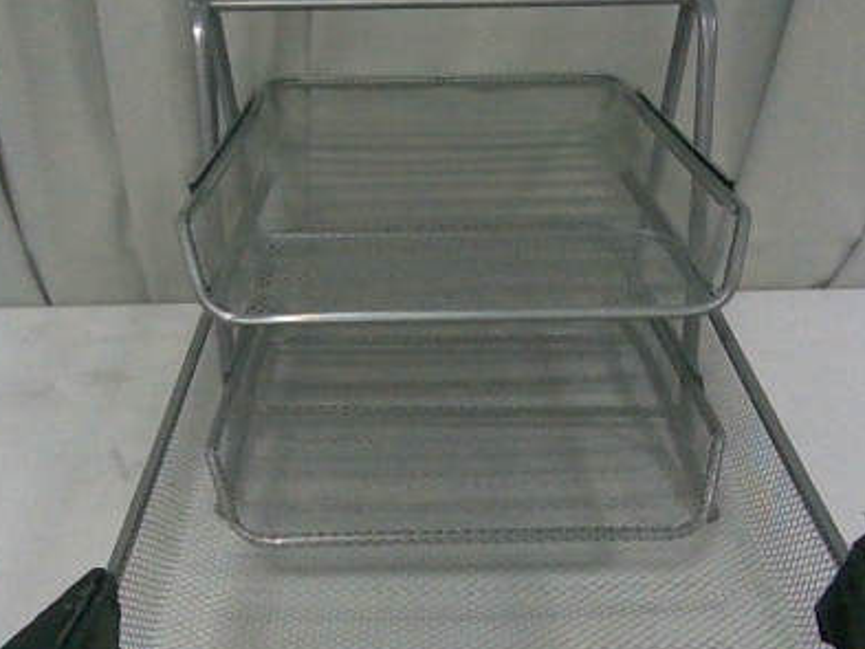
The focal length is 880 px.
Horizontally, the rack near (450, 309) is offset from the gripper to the right.
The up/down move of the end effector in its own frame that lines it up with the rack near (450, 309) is 0.099 meters down.
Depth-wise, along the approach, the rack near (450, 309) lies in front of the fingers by 0.275 meters.
